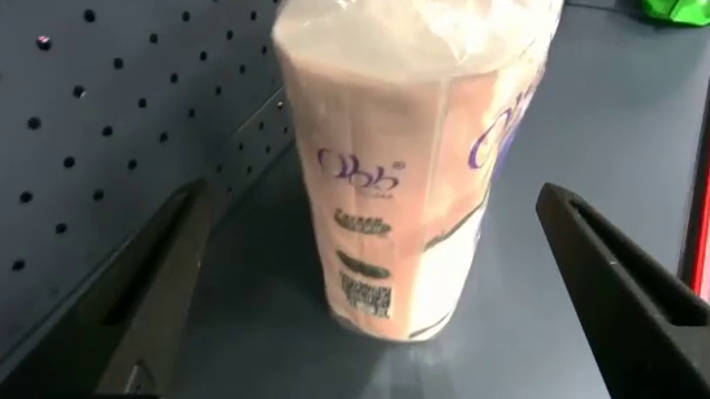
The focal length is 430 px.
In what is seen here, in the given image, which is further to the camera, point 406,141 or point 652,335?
point 406,141

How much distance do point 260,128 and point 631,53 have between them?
32.1cm

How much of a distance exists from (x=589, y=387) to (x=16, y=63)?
0.312 meters

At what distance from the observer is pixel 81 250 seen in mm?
234

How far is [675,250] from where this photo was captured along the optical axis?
25.9cm

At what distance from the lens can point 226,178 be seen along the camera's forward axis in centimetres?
31.6

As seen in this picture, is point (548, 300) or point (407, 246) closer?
point (407, 246)

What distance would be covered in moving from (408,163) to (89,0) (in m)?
0.192

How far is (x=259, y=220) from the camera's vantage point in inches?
12.22

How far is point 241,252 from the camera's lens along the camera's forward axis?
0.292m

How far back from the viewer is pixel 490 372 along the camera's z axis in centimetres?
22.3

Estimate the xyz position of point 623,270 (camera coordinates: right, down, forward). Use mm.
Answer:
(59, 16, 94)

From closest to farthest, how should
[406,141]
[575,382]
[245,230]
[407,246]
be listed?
1. [406,141]
2. [407,246]
3. [575,382]
4. [245,230]

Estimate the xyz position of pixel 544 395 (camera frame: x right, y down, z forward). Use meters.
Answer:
(0.094, 0.098, 0.211)

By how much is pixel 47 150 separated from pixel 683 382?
10.08 inches

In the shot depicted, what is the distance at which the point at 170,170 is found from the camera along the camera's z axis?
270 mm

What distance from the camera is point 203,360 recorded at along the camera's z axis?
24.6 centimetres

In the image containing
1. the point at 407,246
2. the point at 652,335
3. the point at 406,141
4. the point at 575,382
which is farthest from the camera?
the point at 575,382

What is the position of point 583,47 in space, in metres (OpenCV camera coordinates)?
(0.202, -0.135, 0.387)

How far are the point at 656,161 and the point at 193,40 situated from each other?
0.317 meters

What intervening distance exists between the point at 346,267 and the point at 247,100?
0.192 meters

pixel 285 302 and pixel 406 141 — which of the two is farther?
pixel 285 302

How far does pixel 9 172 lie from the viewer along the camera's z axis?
0.197 m
